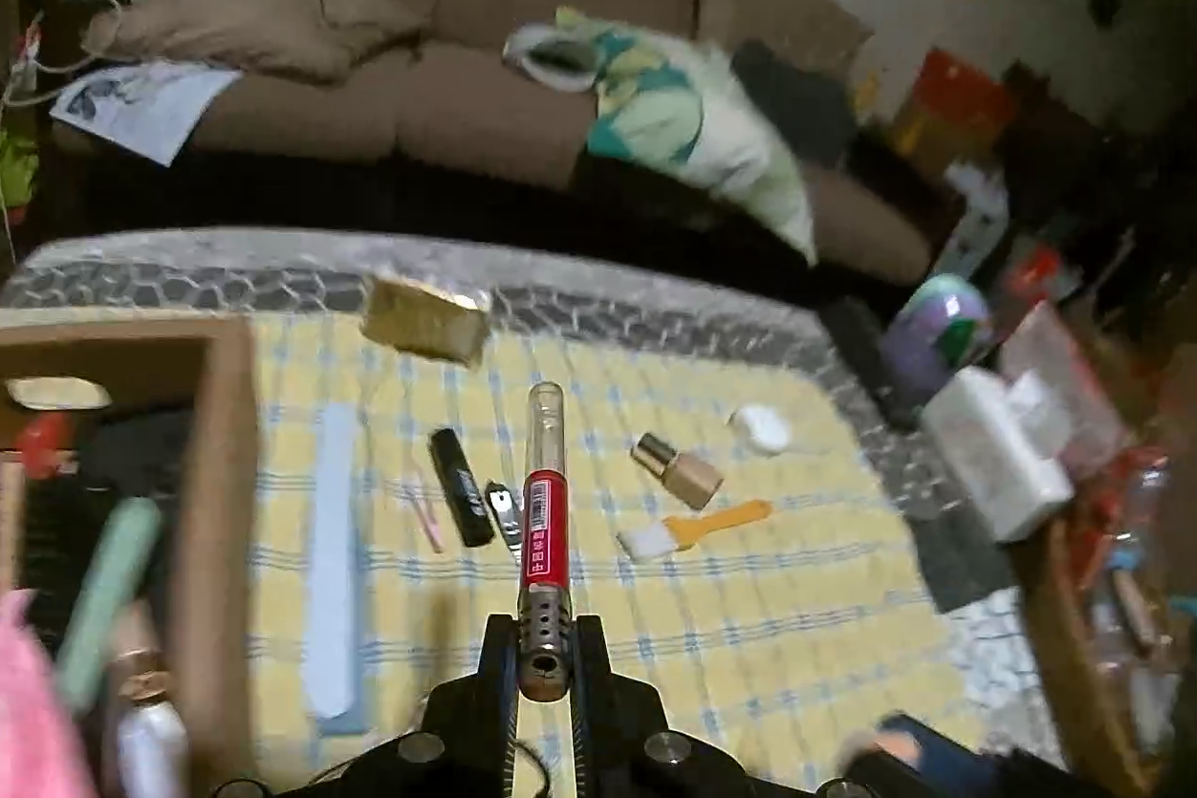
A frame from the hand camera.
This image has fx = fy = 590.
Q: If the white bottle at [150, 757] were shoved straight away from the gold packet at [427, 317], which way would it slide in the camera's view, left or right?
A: Left.
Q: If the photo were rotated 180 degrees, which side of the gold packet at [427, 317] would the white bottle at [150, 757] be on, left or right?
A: Right.
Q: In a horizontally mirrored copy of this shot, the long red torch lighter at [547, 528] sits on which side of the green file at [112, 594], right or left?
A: Left.
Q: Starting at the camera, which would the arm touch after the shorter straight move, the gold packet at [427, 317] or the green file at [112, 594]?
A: The green file.
